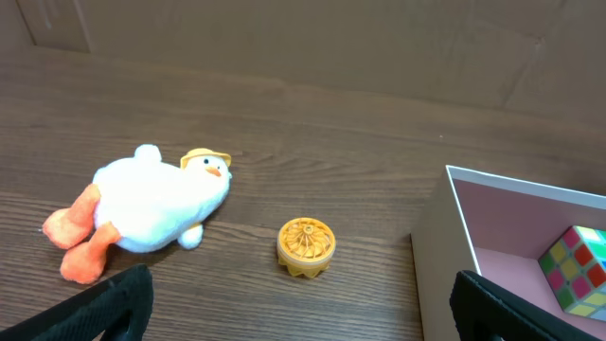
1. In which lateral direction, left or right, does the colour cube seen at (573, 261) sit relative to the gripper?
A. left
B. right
B. right
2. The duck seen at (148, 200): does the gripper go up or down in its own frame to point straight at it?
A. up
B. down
B. down
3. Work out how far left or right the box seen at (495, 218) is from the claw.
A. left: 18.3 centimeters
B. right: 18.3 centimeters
B. right: 18.3 centimeters
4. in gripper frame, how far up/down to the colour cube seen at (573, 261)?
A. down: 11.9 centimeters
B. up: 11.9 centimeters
A. down: 11.9 centimeters
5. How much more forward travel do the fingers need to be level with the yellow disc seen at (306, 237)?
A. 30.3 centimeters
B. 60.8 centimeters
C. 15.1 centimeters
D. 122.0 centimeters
C. 15.1 centimeters
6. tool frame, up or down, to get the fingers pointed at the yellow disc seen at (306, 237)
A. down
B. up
A. down
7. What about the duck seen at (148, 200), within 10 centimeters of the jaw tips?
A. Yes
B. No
B. No
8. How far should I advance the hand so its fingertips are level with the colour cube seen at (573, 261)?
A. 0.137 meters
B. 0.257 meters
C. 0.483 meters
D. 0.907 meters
A. 0.137 meters
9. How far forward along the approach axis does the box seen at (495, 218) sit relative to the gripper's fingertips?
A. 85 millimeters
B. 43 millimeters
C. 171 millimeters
C. 171 millimeters
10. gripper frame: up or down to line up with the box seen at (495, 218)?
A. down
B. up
A. down
